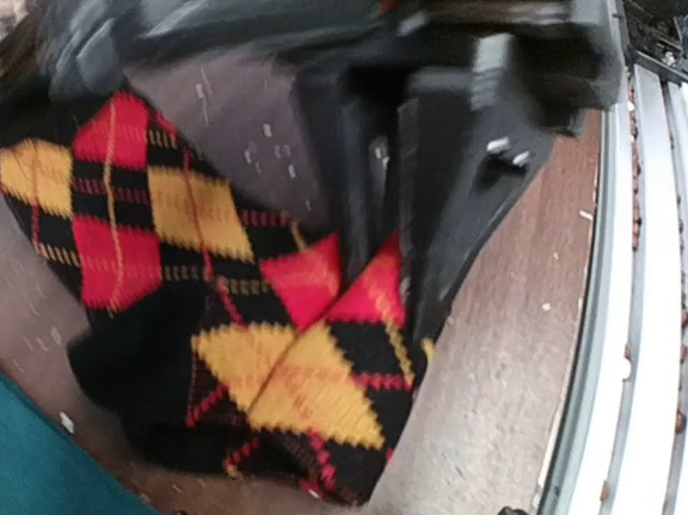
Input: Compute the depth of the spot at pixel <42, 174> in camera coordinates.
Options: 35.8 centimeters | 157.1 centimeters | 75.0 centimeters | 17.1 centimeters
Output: 17.1 centimeters
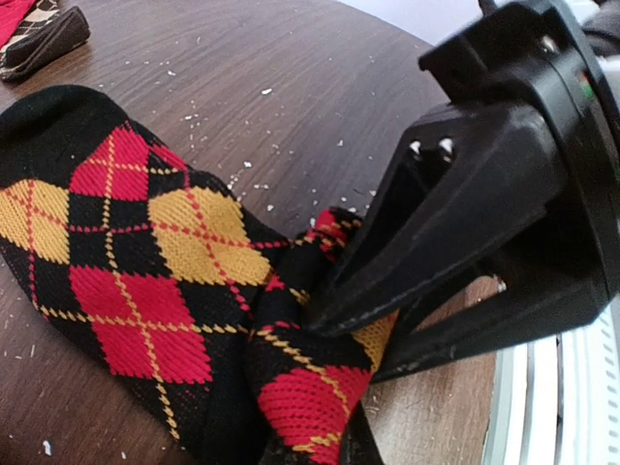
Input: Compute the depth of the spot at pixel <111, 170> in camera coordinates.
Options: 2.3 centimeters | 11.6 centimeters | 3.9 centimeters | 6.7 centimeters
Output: 11.6 centimeters
